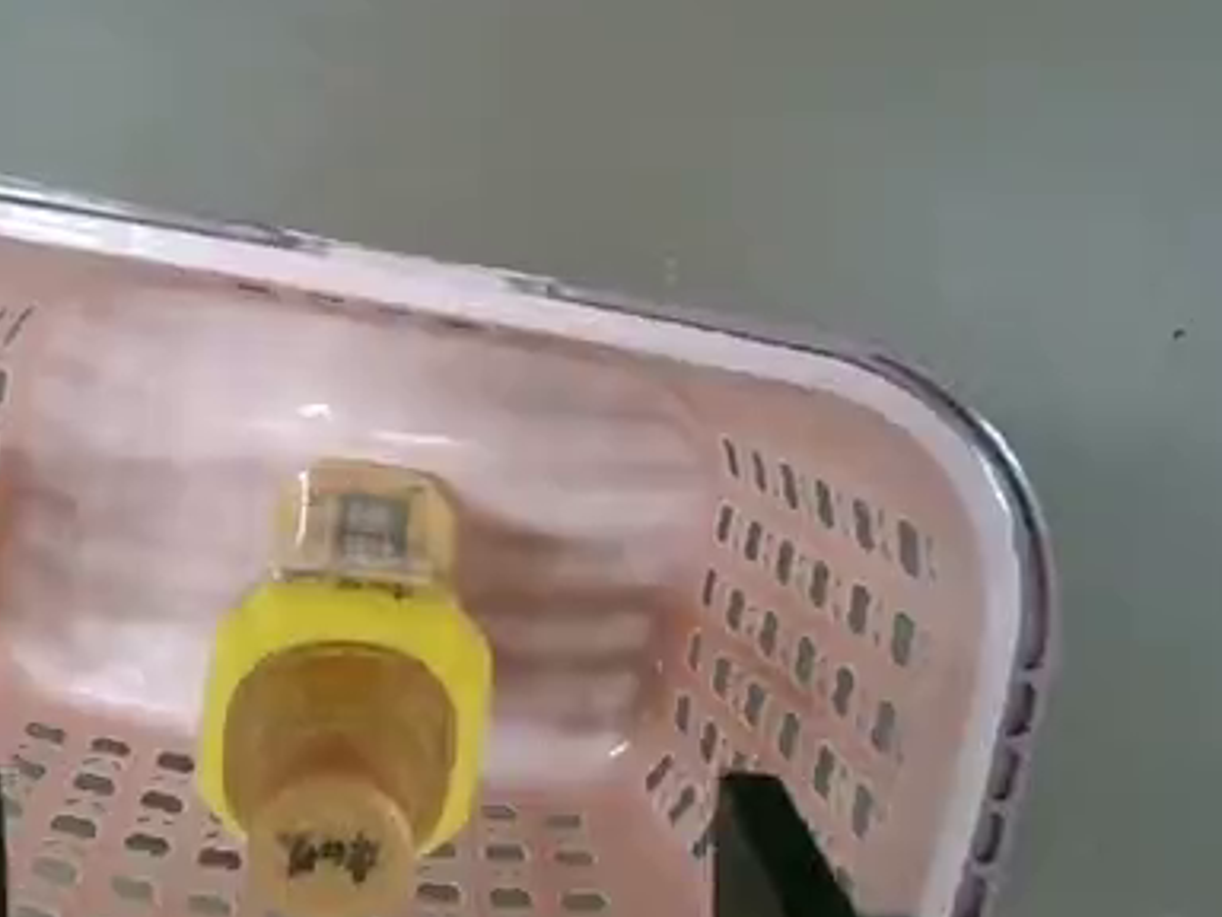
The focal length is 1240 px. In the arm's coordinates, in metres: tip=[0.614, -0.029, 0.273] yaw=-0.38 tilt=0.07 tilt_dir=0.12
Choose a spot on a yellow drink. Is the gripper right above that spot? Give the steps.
Yellow drink: at (348, 708)
Where the gripper would land: (368, 560)
Gap right in the image ≈ -0.004 m
Gap up in the image ≈ -0.017 m
Image right, in the arm's axes = (cos(yaw), sin(yaw)) = (cos(-0.38), sin(-0.38)) = (0.929, -0.371)
Image up, in the arm's axes = (-sin(yaw), cos(yaw)) = (0.371, 0.929)
Move = gap right * image right + gap up * image up = -0.004 * (0.929, -0.371) + (-0.017) * (0.371, 0.929) = (-0.010, -0.014) m
Target = tip + move = (0.614, -0.029) + (-0.010, -0.014) = (0.604, -0.043) m
Length of the move = sqrt((-0.010)^2 + (-0.014)^2) = 0.017 m
Lined up (within 0.02 m)? 0.017 < 0.02, so yes
